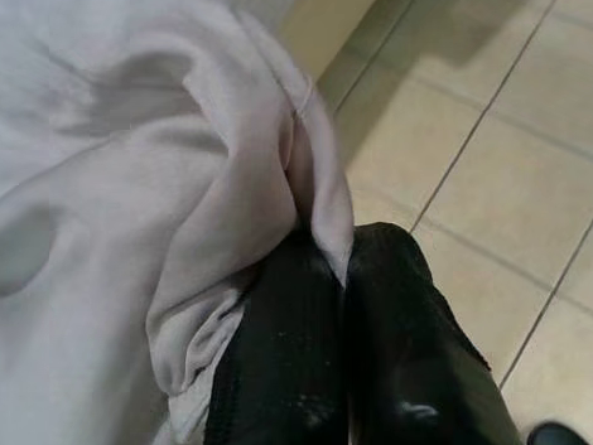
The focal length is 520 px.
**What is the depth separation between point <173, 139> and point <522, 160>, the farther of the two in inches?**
25.1in

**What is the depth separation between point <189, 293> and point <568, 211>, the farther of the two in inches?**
24.0in

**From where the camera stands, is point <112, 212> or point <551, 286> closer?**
point <112, 212>

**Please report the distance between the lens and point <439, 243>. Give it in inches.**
27.8in

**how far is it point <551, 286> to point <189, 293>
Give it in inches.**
26.9in

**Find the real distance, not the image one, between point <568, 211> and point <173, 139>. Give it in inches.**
28.3in

